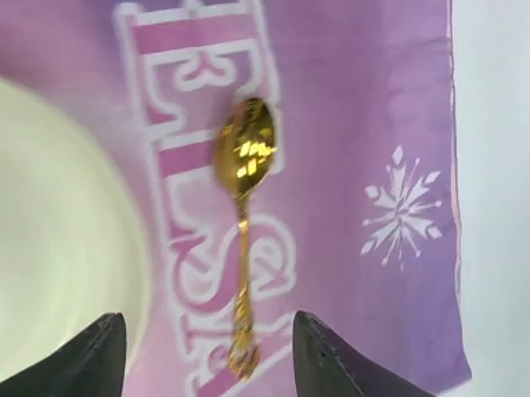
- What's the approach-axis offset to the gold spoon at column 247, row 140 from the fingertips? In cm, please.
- About 14.4 cm along the axis.
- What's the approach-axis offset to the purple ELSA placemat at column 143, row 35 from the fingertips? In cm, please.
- About 16.4 cm along the axis.
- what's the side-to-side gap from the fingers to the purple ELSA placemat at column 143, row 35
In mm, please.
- About 31 mm left.
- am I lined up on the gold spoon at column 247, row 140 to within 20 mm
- No
